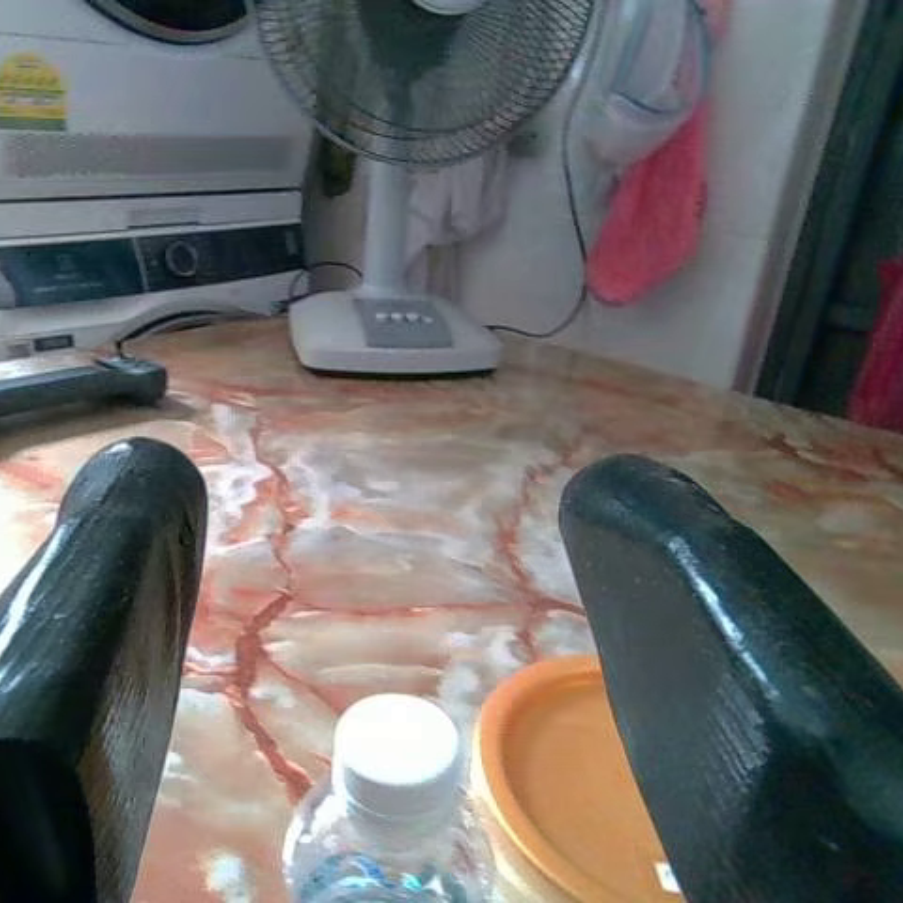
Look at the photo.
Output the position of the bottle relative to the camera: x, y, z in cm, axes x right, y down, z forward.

(1.1, 9.0, 17.8)

